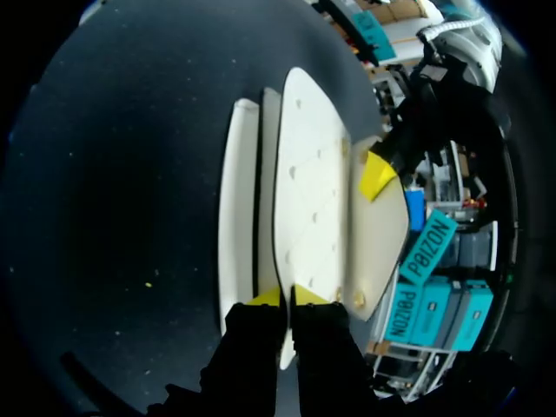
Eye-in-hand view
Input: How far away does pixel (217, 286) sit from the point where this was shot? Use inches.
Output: roughly 4.8 in
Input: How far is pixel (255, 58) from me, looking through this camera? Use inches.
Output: roughly 5.5 in
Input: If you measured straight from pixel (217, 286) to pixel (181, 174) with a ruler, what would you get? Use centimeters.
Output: roughly 8.3 cm
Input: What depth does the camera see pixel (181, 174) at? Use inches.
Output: roughly 4.1 in
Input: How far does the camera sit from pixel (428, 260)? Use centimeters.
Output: roughly 63.8 cm
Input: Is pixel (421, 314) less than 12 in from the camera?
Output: no
